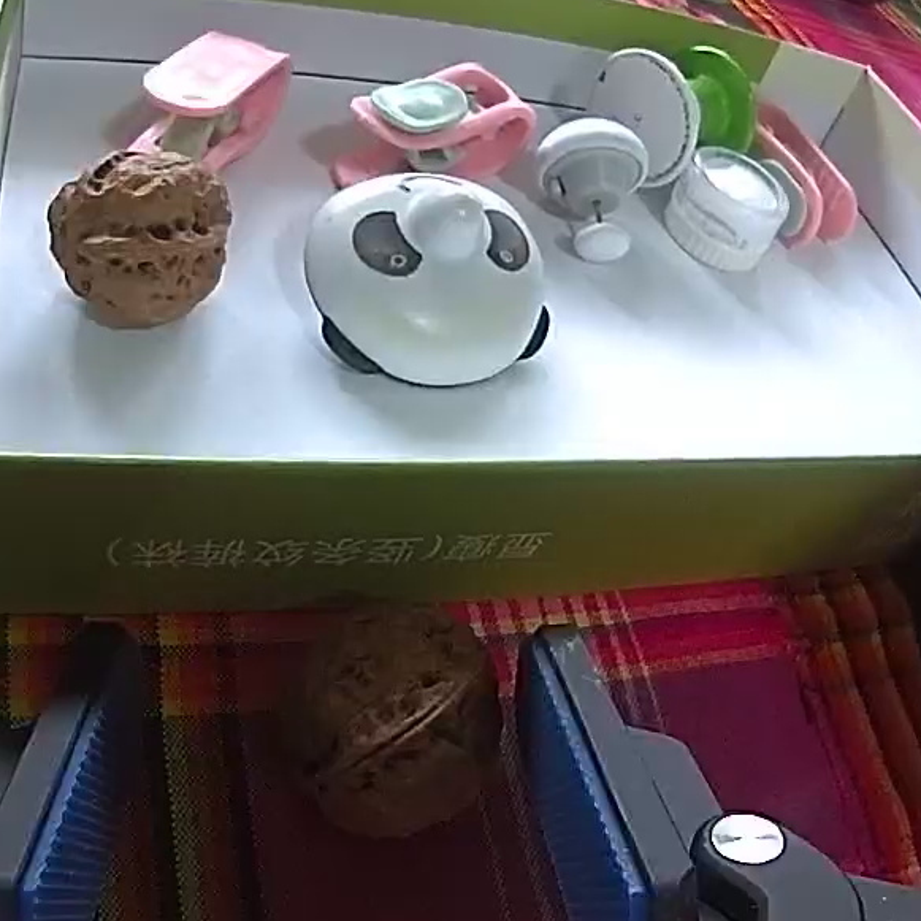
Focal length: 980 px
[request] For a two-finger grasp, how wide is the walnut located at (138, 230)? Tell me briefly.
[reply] 29mm wide.
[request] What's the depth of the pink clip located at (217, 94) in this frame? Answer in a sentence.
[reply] It's 176mm away.
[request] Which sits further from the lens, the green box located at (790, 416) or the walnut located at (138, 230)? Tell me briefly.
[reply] the green box
